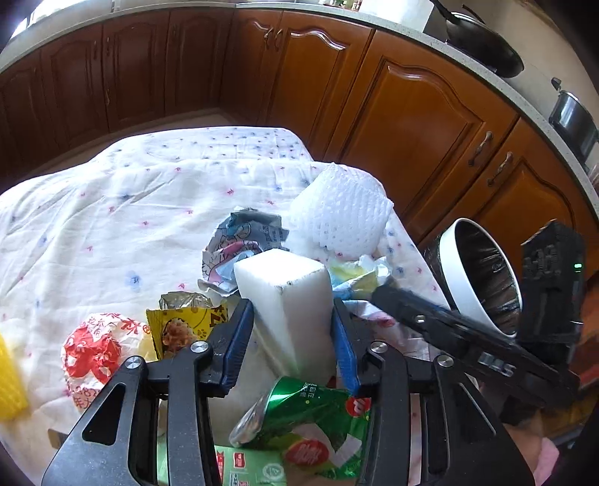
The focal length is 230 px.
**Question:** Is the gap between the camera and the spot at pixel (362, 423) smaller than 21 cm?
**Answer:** yes

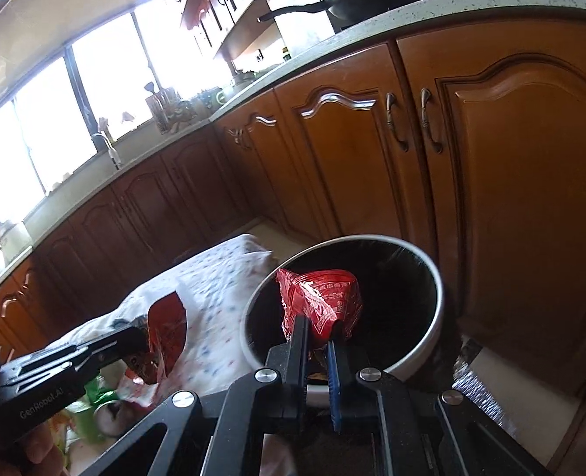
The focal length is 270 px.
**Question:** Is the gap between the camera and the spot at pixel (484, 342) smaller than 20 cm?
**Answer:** no

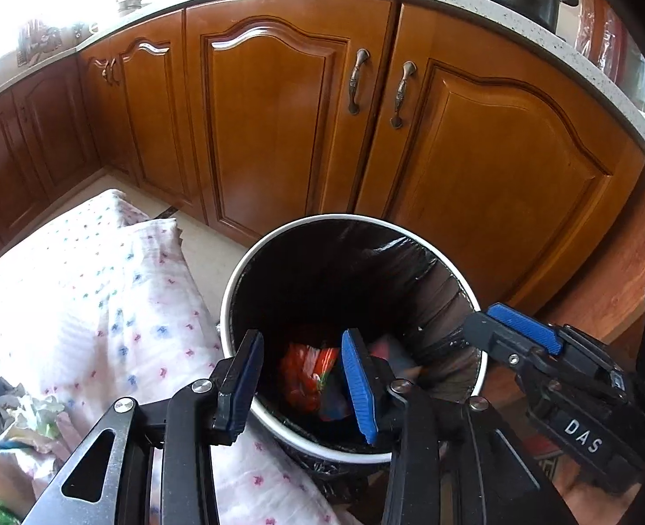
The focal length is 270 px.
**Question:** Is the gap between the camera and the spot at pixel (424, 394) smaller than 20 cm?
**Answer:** yes

